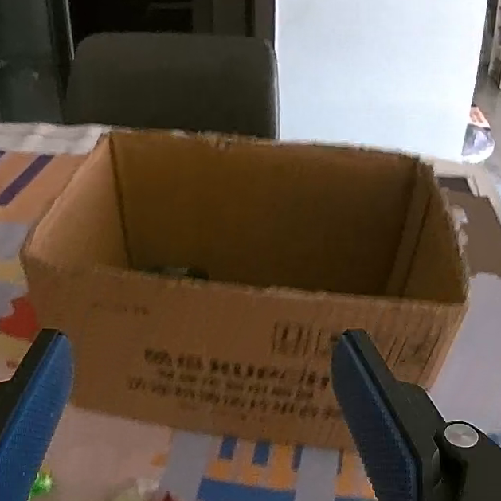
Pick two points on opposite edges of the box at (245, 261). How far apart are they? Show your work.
Physical span ≈ 19.8 cm
Edges: (228, 434), (257, 140)
Span in pixels = sqrt((257 - 228)^2 + (434 - 140)^2) = 295 px
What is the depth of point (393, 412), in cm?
7.6
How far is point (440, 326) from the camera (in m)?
0.204
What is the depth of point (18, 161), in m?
0.655
